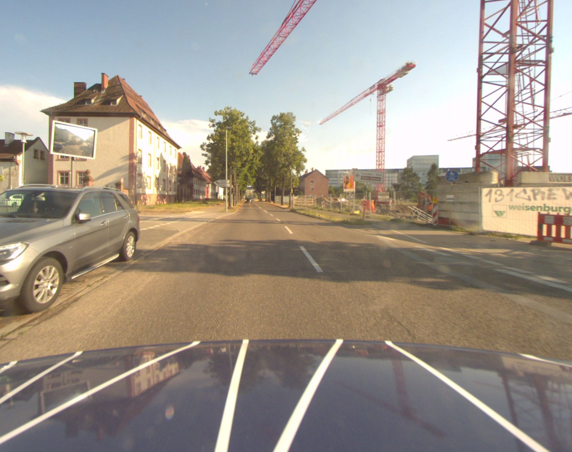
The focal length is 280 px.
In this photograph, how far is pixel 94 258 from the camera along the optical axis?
466 cm

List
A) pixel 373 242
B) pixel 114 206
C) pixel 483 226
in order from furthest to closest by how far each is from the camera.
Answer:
pixel 483 226
pixel 373 242
pixel 114 206

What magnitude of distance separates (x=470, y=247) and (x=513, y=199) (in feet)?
10.0

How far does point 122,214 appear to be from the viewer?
6046 mm

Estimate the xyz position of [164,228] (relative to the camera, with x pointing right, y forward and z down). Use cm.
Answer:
(-613, 1311, 17)

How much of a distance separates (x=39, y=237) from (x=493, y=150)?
20.3 metres

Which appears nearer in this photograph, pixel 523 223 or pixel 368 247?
pixel 368 247

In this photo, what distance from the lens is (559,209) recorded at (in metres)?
10.6

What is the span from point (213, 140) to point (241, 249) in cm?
2748

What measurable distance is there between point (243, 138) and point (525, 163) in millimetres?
26635

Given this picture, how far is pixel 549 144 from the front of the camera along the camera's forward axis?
52.3 feet

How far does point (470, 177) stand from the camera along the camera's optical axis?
15970 mm

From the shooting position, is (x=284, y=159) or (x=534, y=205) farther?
(x=284, y=159)

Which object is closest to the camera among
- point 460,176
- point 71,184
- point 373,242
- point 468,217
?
point 373,242

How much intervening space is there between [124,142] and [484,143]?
1365 inches

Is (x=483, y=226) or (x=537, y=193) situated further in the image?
(x=483, y=226)

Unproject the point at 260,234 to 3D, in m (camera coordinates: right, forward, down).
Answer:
(-1.21, 11.98, 0.37)

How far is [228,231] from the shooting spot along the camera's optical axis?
13.1 meters

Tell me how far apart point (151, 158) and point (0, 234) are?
39.5 meters

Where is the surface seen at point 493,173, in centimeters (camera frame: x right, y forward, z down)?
(979, 1485, -261)

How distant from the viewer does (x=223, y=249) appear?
28.9 feet

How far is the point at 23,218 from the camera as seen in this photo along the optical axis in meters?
4.72

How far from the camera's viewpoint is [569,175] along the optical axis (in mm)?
14400
